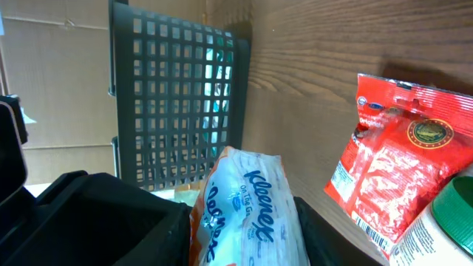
**Question:** left or right to line up w/ the red stick packet at (x=409, y=148)?
a: left b: right
**Answer:** b

**Question:** How far is it, along the gripper's heading, from the fingertips to the red stick packet at (x=409, y=148)?
a: 101 mm b: 53 mm
**Answer:** a

